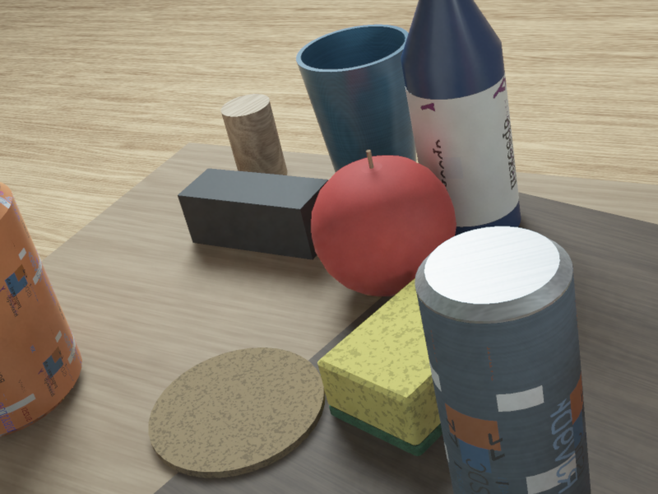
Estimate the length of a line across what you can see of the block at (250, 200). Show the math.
Physical size ~ 5.0 cm
Endpoints: (244, 250), (254, 173)
Size in the image = sqrt((254 - 244)**2 + (250 - 173)**2) = 78 px
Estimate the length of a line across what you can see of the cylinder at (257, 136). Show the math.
Physical size ~ 3.4 cm
Endpoints: (230, 143), (277, 132)
Size in the image = sqrt((277 - 230)**2 + (143 - 132)**2) = 48 px
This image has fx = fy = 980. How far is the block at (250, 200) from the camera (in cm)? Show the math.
Depth = focal length * physical size / size in the image = 980 * 5.0 / 78 = 62.8 cm
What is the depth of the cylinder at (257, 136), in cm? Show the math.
Depth = focal length * physical size / size in the image = 980 * 3.4 / 48 = 69.4 cm
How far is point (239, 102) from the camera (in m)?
0.688
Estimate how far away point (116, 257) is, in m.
0.657
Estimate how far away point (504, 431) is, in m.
0.334
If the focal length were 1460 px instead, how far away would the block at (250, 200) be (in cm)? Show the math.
Depth = focal length * physical size / size in the image = 1460 * 5.0 / 78 = 93.6 cm
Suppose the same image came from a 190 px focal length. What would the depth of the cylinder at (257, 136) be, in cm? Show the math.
Depth = focal length * physical size / size in the image = 190 * 3.4 / 48 = 13.5 cm
